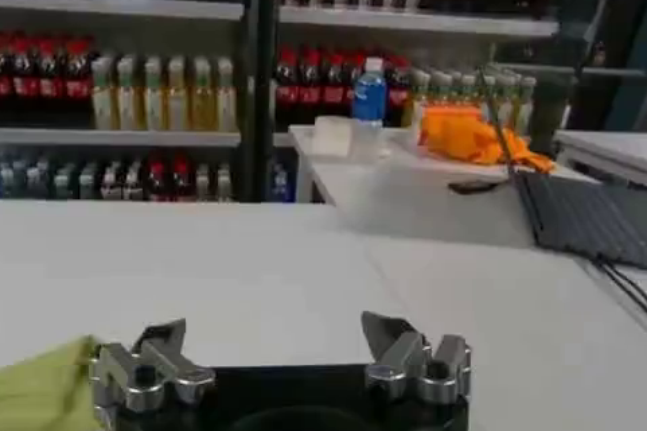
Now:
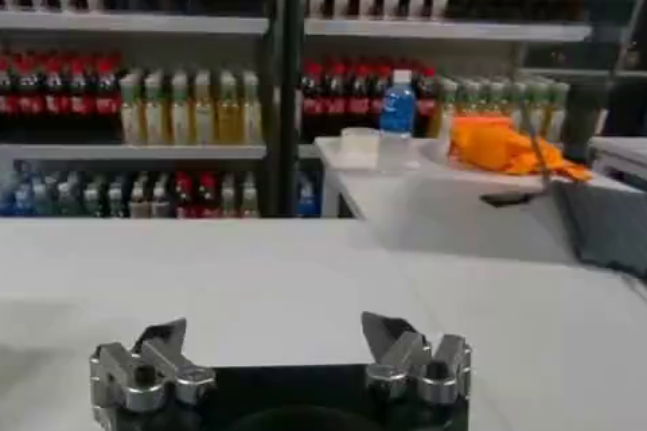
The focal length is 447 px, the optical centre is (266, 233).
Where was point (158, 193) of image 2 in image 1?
[130, 179]
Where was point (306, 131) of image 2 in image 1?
[280, 119]
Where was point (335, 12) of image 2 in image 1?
[311, 0]
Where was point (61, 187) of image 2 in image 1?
[30, 172]
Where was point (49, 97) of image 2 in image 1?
[16, 79]
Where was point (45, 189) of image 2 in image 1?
[13, 174]
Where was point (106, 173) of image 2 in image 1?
[77, 158]
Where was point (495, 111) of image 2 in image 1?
[465, 102]
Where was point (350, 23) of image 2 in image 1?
[325, 12]
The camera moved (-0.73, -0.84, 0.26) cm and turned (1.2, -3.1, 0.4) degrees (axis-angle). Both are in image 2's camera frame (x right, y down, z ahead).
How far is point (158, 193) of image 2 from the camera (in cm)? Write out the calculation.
Same point in image 1: (130, 179)
Lens distortion: small
With the camera's turn undone = (130, 179) rotated by (-1.2, 3.1, -0.4) degrees = (156, 190)
Parallax in y = 190 − 193 = -3 px, too small to triangulate
Depth by eye ≈ 141.8 cm
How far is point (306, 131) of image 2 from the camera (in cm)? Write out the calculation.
Same point in image 1: (280, 119)
Lens distortion: small
With the camera's turn undone = (280, 119) rotated by (-1.2, 3.1, -0.4) degrees = (303, 128)
Parallax in x = 303 − 306 = -3 px, too small to triangulate
Depth by eye ≈ 139.0 cm
